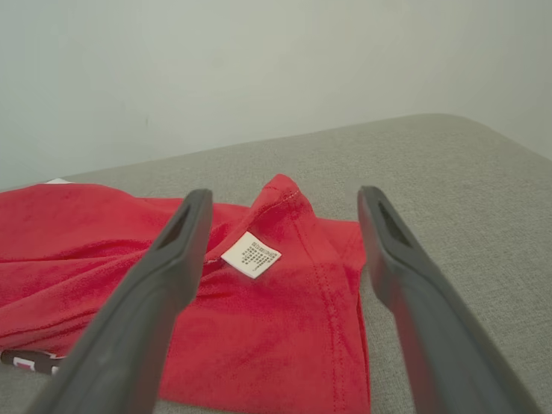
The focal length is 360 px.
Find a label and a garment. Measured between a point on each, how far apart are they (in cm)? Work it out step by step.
Label: pixel (251, 255), depth ≈ 24.1 cm
Garment: pixel (6, 265), depth ≈ 24.4 cm
Difference across the image ≈ 16.9 cm
Depth difference = 24.4 - 24.1 = 0.3 cm
Total distance = √(difference across the image² + depth difference²) = √(16.9² + 0.3²) = 16.9 cm
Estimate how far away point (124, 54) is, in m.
0.610
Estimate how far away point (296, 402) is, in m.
0.184
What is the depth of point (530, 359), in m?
0.194
